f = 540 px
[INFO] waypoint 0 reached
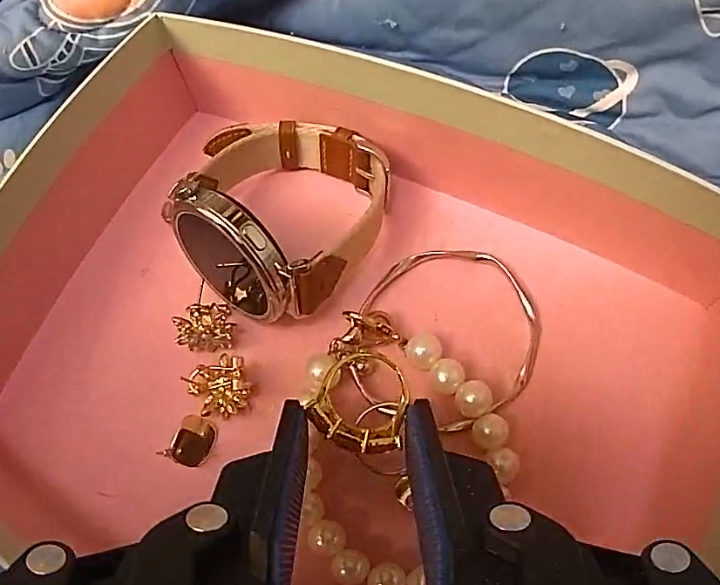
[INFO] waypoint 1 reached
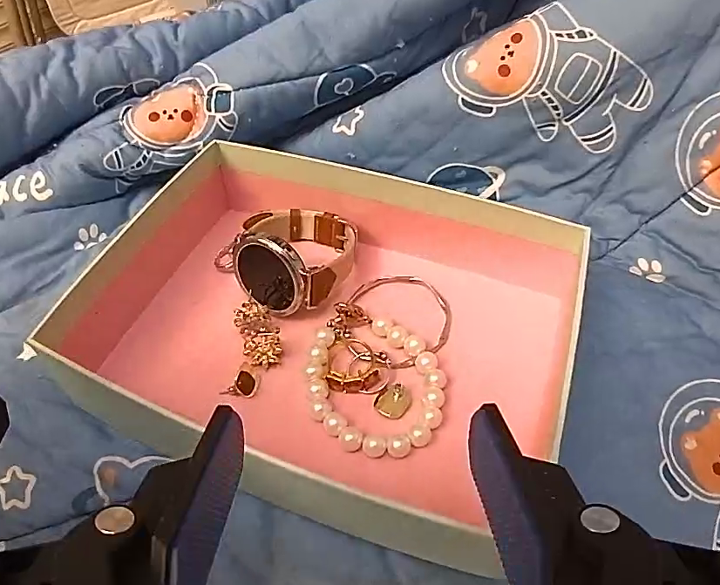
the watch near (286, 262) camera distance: 0.233 m
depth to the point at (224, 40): 0.318 m
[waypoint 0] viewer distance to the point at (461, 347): 0.147 m
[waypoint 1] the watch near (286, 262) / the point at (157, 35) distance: 0.196 m
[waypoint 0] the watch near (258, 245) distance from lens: 0.124 m
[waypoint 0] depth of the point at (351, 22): 0.186 m
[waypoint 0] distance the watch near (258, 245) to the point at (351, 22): 0.113 m
